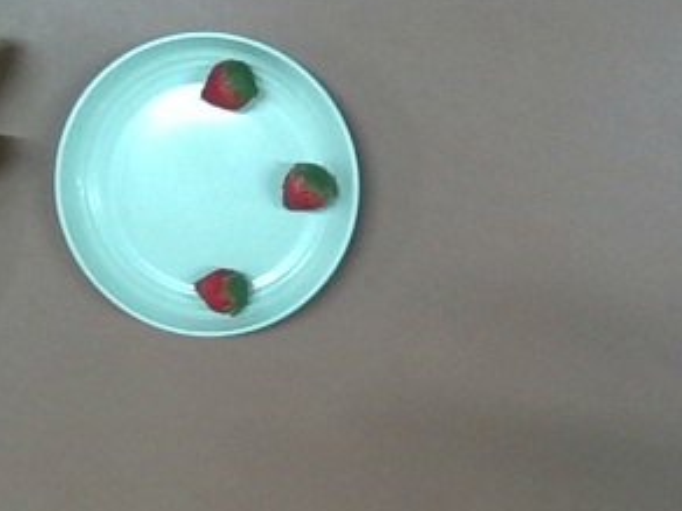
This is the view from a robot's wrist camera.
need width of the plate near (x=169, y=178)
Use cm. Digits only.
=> 19.9
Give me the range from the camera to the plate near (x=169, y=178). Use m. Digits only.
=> 0.612
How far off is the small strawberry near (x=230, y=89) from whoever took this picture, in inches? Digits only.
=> 22.7
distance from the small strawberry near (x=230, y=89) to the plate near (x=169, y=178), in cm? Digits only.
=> 7.8
